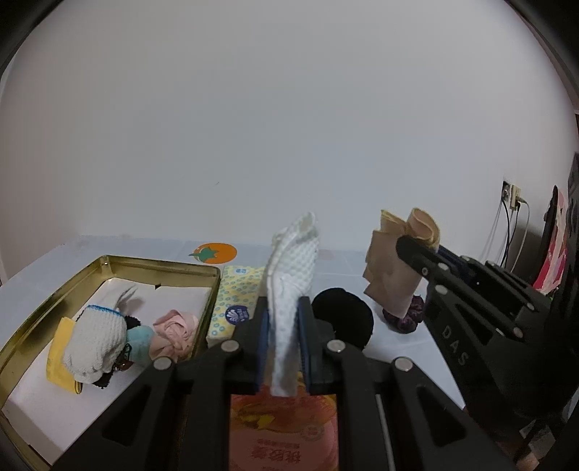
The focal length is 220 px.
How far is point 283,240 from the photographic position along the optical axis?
0.132m

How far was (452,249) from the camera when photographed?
531 mm

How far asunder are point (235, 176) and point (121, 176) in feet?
0.887

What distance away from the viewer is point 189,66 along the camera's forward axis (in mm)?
305

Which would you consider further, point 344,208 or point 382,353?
point 344,208

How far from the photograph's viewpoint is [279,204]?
0.443 m

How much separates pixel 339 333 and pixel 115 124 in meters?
0.568

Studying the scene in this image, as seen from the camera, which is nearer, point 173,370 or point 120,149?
point 173,370

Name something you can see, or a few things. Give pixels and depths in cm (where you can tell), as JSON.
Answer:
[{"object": "gold tin tray", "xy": [152, 262], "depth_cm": 24.9}, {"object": "pink cloth", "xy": [175, 333], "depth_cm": 15.1}, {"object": "white waffle-textured cloth", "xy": [291, 279], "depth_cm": 12.4}, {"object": "orange packet", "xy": [286, 434], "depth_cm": 8.4}, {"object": "yellow patterned tissue pack", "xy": [237, 297], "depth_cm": 19.7}, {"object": "dark purple scrunchie", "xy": [409, 315]}]

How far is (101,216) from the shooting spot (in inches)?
16.02

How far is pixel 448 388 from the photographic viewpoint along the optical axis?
147mm

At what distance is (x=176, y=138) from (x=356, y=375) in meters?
0.466

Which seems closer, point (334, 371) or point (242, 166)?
point (334, 371)

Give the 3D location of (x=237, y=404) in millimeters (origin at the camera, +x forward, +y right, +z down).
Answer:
(99, -26, 86)

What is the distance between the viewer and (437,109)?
37.1 centimetres

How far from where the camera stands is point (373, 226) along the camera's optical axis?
481 mm

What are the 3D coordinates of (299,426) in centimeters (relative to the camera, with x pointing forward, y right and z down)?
(9.0, 0.8, 9.4)

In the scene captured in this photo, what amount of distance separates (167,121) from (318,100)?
0.303 meters
